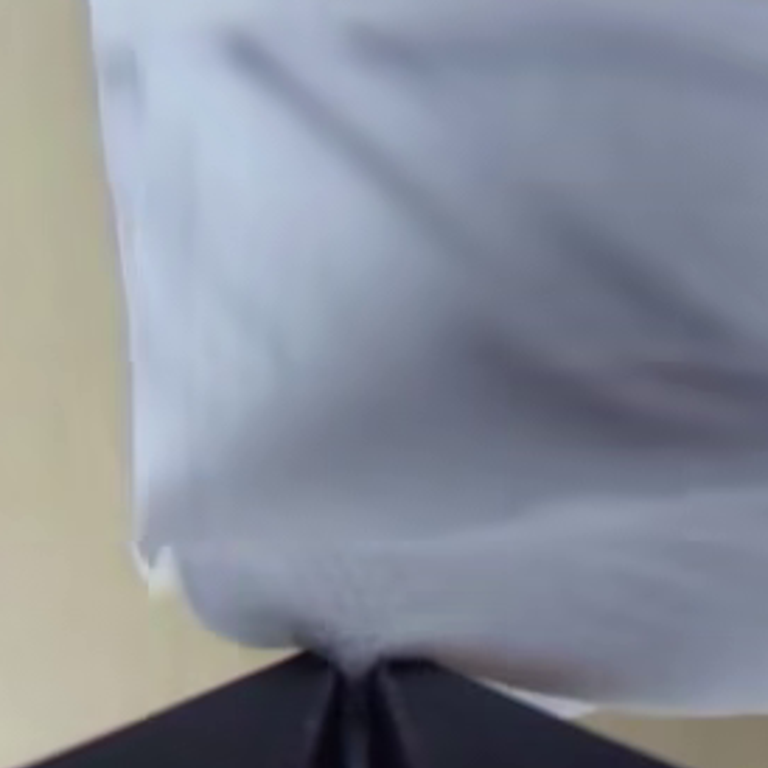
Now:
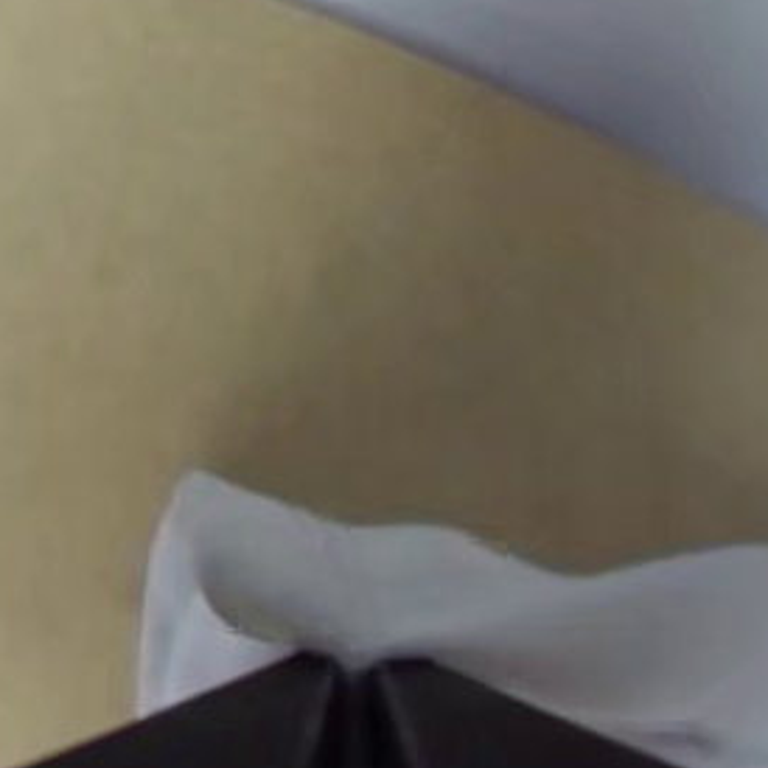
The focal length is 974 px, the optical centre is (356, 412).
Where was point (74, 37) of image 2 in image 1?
out of view
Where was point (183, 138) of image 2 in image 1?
out of view
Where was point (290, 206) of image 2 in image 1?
out of view
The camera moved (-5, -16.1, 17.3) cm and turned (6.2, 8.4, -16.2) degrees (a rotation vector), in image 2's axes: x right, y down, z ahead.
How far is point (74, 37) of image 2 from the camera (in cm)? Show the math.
Same point in image 1: out of view, so can't triangulate
Estimated depth ≈ 18.8 cm
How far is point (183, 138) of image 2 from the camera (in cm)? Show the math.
Same point in image 1: out of view, so can't triangulate
Estimated depth ≈ 19.1 cm
